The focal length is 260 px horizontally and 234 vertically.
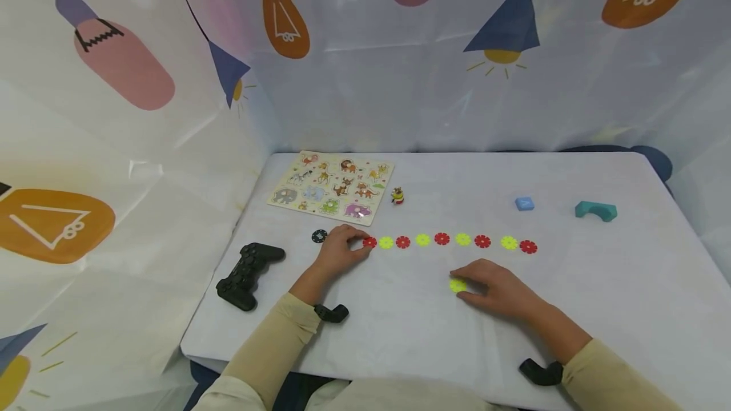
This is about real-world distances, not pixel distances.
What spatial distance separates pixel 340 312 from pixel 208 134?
0.452 meters

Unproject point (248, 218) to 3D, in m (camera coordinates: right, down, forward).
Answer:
(-0.306, 0.032, 0.682)

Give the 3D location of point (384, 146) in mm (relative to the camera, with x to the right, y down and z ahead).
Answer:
(54, -194, 749)

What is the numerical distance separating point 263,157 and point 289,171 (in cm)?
9.1

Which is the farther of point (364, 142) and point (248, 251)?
point (364, 142)

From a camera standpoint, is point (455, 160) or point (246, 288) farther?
point (455, 160)

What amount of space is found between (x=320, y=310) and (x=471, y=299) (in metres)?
0.278

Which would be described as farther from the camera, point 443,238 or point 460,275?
point 443,238

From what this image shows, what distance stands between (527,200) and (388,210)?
1.035 feet

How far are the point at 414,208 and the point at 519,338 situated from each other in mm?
343

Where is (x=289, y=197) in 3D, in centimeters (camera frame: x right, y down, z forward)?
(-20.6, -2.9, 70.4)

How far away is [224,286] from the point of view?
54.0 cm

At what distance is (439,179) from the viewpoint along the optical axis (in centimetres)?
67.8

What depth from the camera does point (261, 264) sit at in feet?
1.865

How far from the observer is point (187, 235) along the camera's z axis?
500 mm

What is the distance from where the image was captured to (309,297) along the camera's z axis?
1.589ft

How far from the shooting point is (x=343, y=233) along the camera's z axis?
1.822 feet

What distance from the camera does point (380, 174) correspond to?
0.708 m

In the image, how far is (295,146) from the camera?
80.7cm

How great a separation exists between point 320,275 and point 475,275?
11.27 inches

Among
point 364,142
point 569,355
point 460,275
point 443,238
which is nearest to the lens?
point 569,355

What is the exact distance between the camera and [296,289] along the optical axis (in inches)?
19.38

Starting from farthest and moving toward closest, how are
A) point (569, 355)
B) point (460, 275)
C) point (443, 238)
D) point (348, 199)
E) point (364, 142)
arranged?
point (364, 142) → point (348, 199) → point (443, 238) → point (460, 275) → point (569, 355)
